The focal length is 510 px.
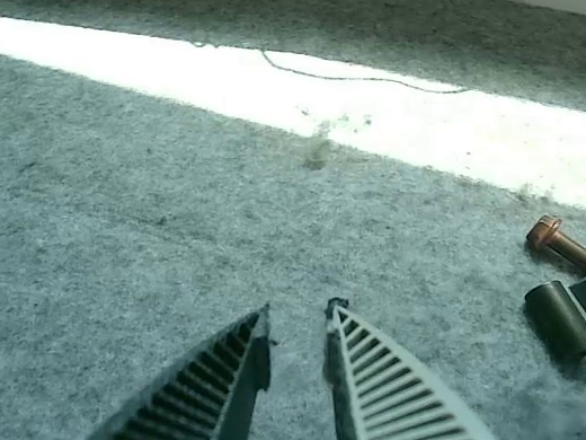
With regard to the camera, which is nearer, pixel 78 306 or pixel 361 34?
pixel 78 306

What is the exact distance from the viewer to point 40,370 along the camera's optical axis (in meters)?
0.223

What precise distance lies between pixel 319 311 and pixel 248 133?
12.9cm

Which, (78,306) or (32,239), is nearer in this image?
(78,306)

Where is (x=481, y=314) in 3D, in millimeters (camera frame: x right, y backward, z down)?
(92, -245, 46)

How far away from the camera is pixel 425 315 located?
0.244 metres

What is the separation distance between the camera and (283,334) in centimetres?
23.6

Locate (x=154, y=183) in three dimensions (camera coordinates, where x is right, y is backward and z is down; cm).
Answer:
(-7.8, -29.1, -2.1)

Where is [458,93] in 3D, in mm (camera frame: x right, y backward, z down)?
(112, -349, -86)

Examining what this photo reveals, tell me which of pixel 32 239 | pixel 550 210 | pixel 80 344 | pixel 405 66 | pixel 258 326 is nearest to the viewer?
pixel 258 326

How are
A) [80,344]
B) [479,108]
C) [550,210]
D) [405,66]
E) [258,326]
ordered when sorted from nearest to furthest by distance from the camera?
[258,326] < [80,344] < [550,210] < [479,108] < [405,66]

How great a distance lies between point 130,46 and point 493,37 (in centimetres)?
26.8

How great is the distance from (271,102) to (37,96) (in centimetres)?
15.0

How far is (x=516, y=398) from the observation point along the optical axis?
22.0cm

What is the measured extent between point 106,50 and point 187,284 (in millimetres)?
205

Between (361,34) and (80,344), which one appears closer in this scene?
(80,344)

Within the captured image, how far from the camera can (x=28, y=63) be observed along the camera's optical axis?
35.3 cm

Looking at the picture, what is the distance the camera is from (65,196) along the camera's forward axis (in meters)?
0.283

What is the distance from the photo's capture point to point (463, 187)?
0.969 feet

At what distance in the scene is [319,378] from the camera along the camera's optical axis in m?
0.223

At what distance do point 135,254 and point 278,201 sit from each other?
8.2 centimetres

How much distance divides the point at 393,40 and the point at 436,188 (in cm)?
14.7

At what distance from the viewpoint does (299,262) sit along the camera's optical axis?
0.260 m
